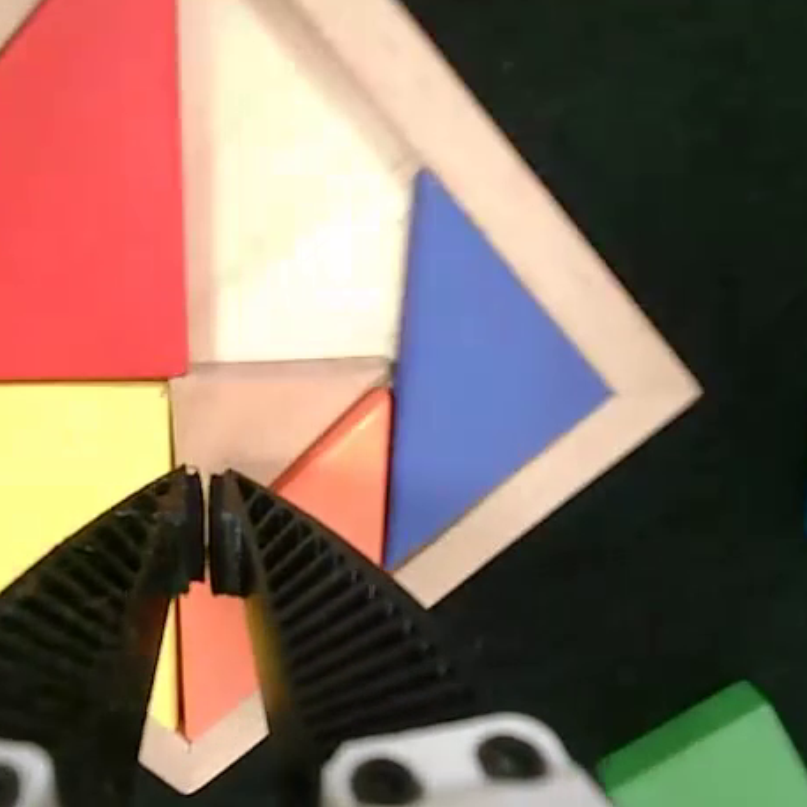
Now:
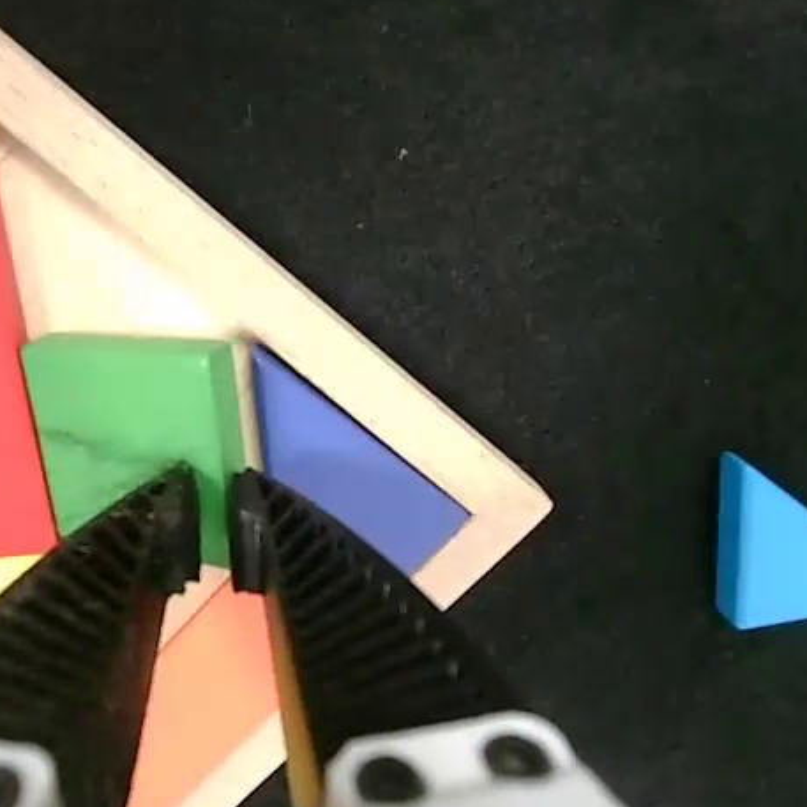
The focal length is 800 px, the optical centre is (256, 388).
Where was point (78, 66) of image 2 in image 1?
out of view
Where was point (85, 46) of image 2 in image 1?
out of view
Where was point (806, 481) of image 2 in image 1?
out of view
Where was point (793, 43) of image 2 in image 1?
out of view
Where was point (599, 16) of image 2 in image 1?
out of view
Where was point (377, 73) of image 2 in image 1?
out of view
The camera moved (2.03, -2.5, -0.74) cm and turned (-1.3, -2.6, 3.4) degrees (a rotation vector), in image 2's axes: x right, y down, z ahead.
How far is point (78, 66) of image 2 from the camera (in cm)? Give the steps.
Same point in image 1: out of view, so can't triangulate
Depth ≈ 12.5 cm
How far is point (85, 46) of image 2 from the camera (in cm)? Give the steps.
Same point in image 1: out of view, so can't triangulate
Depth ≈ 12.4 cm
